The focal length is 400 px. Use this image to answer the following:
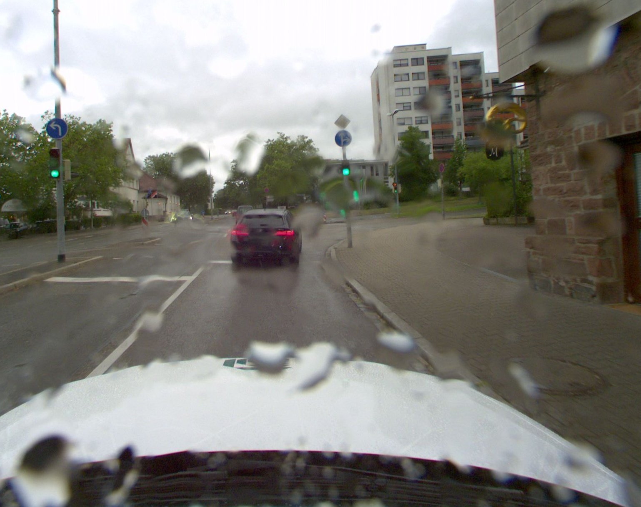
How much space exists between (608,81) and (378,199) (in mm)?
55379

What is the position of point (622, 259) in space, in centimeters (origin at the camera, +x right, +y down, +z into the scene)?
(367, 2, 583)

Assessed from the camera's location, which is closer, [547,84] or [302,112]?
[547,84]

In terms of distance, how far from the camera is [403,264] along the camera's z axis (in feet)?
32.3

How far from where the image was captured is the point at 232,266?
1010 cm

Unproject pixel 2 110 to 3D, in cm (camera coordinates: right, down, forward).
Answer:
(-839, -366, 905)

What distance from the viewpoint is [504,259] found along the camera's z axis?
9758 millimetres

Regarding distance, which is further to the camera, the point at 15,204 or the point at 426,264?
the point at 15,204

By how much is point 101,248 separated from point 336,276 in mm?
10313

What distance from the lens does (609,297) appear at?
19.3 ft

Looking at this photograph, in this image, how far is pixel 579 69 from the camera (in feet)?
18.8

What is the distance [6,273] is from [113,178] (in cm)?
2979

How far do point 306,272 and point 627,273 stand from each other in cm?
592

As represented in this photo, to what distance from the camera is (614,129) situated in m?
5.40

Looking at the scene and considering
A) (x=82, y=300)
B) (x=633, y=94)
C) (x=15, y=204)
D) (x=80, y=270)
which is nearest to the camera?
(x=633, y=94)

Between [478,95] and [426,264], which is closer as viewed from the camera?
[478,95]

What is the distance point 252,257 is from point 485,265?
518cm

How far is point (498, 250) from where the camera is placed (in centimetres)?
1121

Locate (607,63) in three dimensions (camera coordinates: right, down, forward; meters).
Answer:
(3.42, -2.31, 5.36)

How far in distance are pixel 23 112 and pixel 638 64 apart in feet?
40.5

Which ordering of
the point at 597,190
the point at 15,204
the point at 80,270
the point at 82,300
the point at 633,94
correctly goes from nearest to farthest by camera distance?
1. the point at 633,94
2. the point at 597,190
3. the point at 82,300
4. the point at 80,270
5. the point at 15,204

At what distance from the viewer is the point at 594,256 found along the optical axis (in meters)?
5.83

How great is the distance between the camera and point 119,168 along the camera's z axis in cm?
3381
